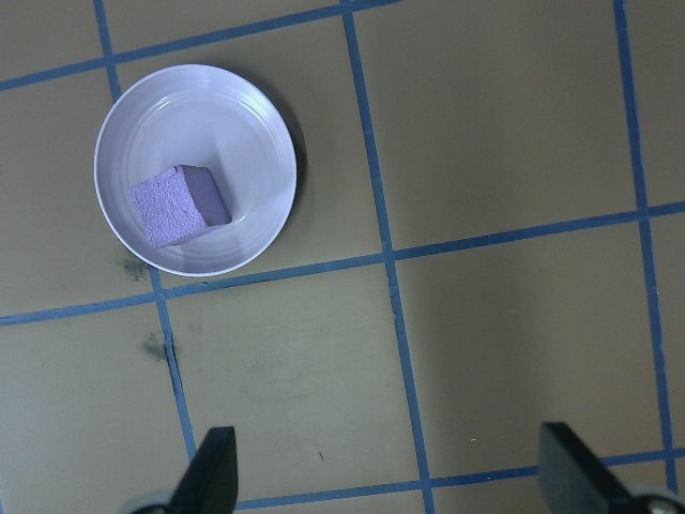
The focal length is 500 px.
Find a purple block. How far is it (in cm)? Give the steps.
Location: (179, 203)
Opposite edges: (142, 220), (217, 187)
Apparent size = √((217 - 142)² + (220 - 187)²) = 82 px
Actual size ≈ 7.6 cm
Distance = focal length · actual size / apparent size = 500 · 7.6 / 82 = 46.3 cm
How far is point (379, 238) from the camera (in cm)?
48.6
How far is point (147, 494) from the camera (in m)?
0.538
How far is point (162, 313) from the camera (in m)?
0.514
